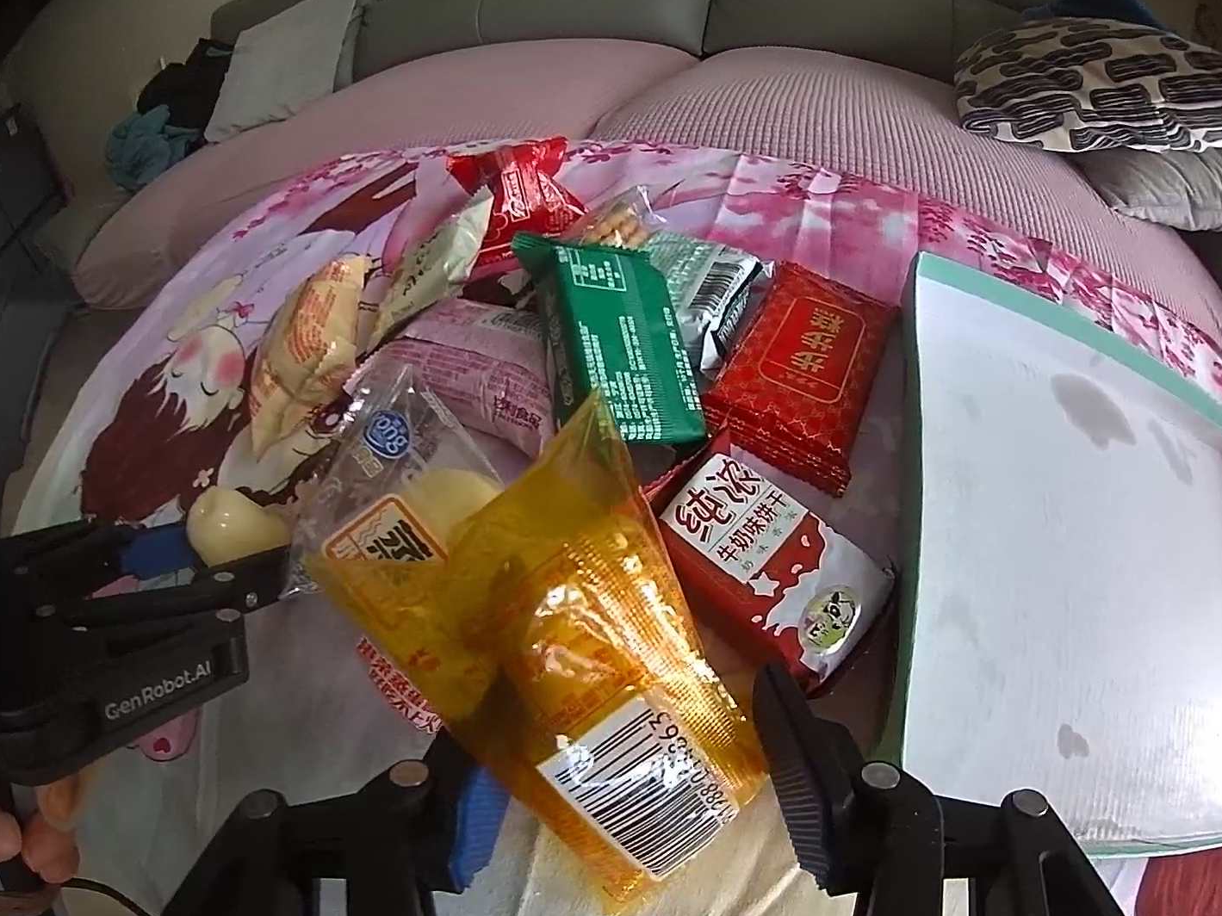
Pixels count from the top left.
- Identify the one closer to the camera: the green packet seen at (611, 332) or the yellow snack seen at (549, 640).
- The yellow snack.
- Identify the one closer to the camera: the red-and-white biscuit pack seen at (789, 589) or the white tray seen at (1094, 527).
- The red-and-white biscuit pack.
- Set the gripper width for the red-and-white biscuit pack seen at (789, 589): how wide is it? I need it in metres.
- 0.041 metres.
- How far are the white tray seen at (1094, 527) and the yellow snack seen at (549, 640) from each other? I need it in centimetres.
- 21.3 centimetres.
